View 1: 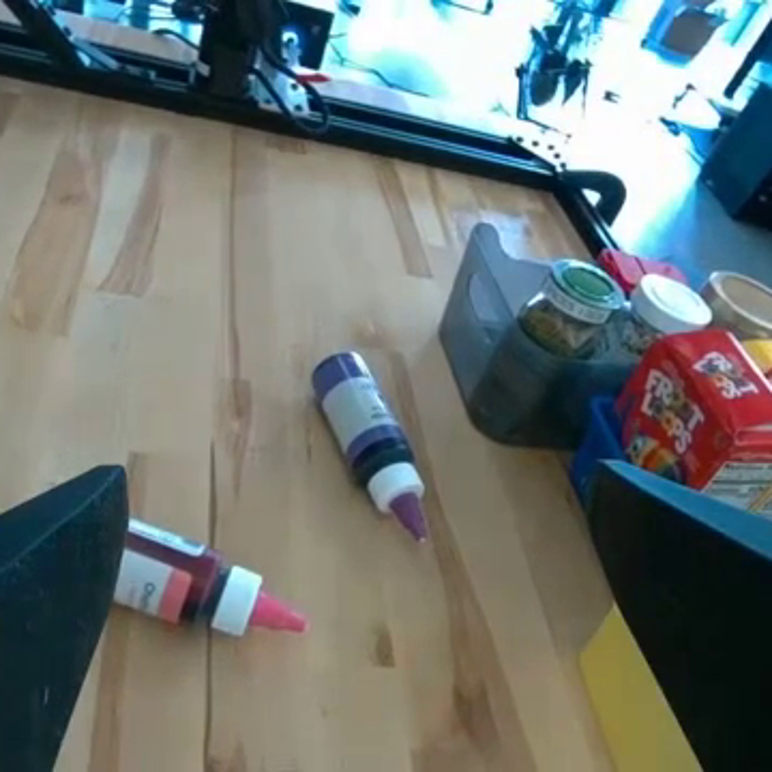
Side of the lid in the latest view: left.
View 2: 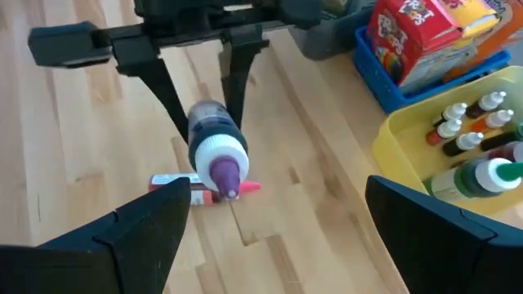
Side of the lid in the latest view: right.
